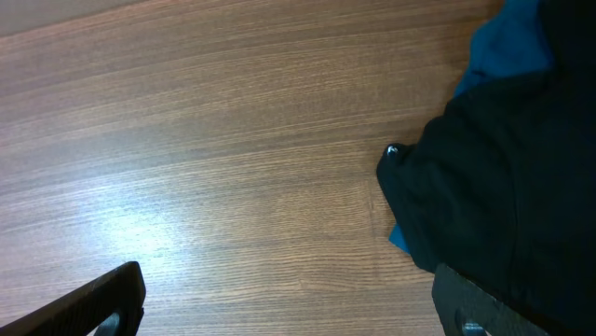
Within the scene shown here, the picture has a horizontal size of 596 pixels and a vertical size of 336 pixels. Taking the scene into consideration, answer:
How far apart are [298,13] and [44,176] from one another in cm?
36.4

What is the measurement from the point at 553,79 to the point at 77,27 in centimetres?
55.9

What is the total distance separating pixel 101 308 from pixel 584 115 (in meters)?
0.367

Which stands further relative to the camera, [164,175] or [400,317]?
[164,175]

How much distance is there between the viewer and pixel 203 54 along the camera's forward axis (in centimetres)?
36.5

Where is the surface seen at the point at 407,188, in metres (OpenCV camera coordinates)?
(0.102, 0.019, 0.275)

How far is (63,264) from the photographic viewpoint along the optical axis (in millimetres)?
334

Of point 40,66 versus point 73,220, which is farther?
point 40,66

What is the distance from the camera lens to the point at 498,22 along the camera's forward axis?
288 mm

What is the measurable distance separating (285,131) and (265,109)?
35 mm

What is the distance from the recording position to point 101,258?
32.9 cm

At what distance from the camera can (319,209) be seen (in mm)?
305

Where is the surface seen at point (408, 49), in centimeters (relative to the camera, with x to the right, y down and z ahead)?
(12.3, -12.8, 32.8)

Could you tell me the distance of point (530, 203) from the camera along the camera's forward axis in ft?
0.852

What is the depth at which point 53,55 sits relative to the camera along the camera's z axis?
40.0 centimetres

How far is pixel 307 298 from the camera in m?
0.288

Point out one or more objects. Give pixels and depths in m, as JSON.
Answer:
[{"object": "unfolded black garment", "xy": [504, 195], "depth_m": 0.264}]

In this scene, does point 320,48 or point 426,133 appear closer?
point 426,133
